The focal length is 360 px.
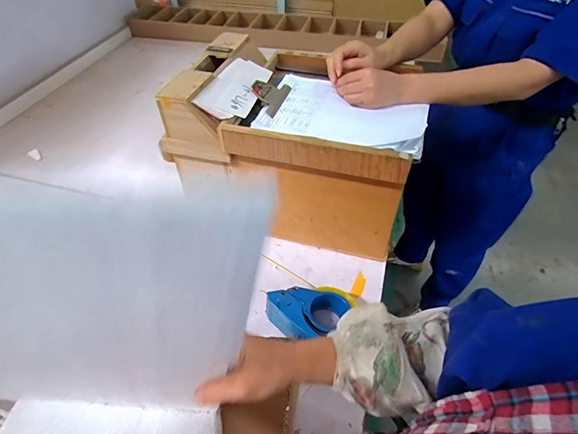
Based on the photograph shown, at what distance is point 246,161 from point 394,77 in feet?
1.03

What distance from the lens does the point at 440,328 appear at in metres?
0.36

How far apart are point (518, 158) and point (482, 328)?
30.43 inches

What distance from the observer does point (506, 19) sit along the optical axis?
72.8cm

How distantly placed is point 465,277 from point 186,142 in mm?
1076

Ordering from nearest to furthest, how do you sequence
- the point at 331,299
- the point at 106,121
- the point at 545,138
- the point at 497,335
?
the point at 497,335 < the point at 331,299 < the point at 545,138 < the point at 106,121

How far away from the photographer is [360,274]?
0.75 metres

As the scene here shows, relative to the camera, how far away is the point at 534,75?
67.2 centimetres

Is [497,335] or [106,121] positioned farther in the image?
[106,121]

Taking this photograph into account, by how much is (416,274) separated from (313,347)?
4.651 feet

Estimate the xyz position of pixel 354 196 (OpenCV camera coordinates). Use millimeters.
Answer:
(122, -38, 672)

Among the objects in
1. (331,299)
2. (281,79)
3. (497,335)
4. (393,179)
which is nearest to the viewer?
(497,335)

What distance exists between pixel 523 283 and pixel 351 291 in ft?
5.10

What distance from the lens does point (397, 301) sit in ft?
5.22

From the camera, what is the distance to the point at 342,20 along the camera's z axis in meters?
1.52

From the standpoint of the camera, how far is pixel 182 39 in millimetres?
1489

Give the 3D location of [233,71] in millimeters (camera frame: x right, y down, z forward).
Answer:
(-108, -284, 706)

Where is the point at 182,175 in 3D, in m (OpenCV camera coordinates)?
(-0.223, -0.087, 0.757)

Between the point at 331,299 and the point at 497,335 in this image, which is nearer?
the point at 497,335

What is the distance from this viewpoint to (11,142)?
1.08m

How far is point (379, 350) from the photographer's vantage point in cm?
33.8

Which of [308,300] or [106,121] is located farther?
[106,121]

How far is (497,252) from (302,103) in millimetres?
1690
